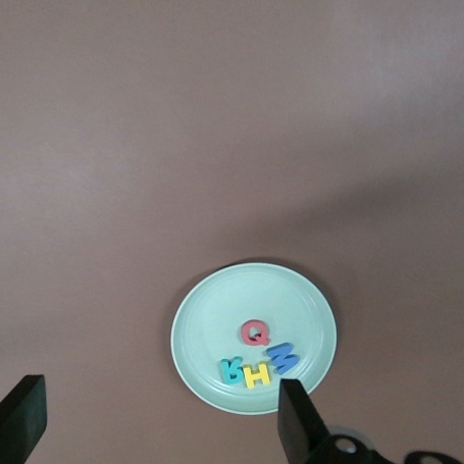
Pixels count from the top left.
gripper approach distance the mint green plate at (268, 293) (cm): 32.5
the mint green plate left/right from fingers (cm; positive means right): +10.9
